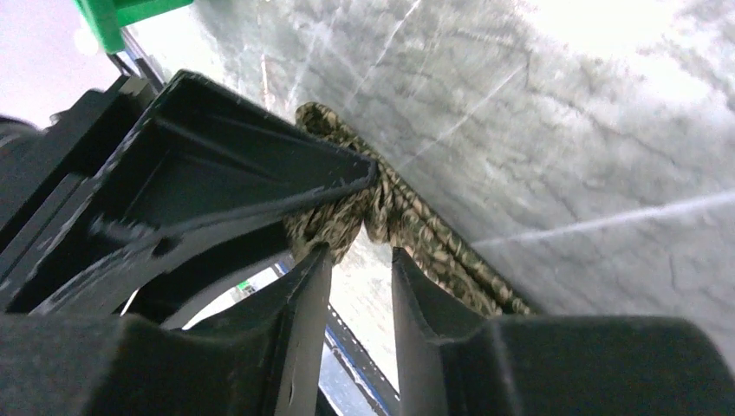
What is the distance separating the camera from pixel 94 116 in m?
0.12

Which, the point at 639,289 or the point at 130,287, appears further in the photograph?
the point at 130,287

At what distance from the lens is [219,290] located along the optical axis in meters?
0.16

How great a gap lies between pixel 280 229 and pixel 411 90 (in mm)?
85

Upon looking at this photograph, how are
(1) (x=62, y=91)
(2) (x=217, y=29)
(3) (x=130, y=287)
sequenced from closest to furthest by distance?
(3) (x=130, y=287) → (2) (x=217, y=29) → (1) (x=62, y=91)

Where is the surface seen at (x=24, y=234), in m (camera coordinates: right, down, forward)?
(-0.093, 0.008, 0.099)

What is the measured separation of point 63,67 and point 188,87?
0.73 m

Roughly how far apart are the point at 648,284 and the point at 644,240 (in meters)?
0.01

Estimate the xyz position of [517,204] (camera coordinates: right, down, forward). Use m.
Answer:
(0.042, 0.000, 0.112)

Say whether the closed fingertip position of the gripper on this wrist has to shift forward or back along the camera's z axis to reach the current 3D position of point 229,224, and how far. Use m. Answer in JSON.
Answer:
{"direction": "back", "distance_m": 0.024}

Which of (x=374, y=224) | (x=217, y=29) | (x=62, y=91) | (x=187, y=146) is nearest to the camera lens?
(x=187, y=146)

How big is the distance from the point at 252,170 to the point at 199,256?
49mm

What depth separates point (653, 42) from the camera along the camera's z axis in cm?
6.7

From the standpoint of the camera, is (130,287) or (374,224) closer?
(130,287)

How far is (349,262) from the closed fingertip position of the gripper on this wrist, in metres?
0.11

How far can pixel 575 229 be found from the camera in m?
0.10

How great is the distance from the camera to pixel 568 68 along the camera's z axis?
8.1cm

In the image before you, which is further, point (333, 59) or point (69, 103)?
point (69, 103)

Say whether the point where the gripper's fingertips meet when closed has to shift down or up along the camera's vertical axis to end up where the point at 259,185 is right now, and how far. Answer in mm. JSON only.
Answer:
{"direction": "up", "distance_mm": 26}

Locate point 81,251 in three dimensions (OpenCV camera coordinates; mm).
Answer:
(-84, 13, 106)

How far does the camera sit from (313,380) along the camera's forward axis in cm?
10.2

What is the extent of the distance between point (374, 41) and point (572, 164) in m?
0.07

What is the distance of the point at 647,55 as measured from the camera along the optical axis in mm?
68

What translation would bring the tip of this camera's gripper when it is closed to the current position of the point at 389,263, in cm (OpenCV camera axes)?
(1.4, 1.2, 5.6)

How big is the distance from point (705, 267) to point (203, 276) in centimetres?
16.0

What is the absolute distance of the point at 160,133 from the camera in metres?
0.13

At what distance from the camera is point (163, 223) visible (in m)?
0.12
